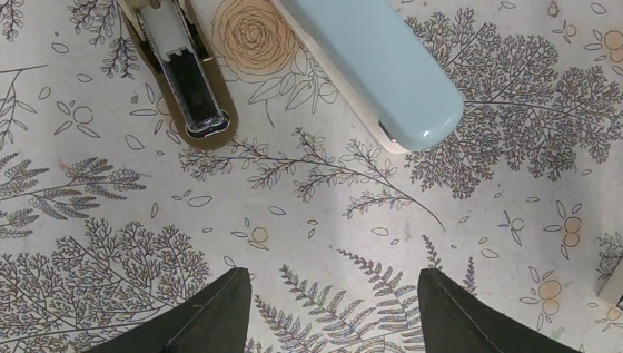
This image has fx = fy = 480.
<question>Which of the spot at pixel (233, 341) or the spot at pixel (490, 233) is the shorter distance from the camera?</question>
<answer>The spot at pixel (233, 341).</answer>
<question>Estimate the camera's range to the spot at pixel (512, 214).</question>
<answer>23.9 centimeters.</answer>
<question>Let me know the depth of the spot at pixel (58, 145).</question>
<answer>22.1 centimeters.</answer>
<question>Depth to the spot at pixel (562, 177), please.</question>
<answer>24.0 centimeters.</answer>
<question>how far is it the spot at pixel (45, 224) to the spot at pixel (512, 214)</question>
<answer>22.5 centimeters.</answer>
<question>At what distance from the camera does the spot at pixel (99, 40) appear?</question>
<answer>21.9 centimeters.</answer>
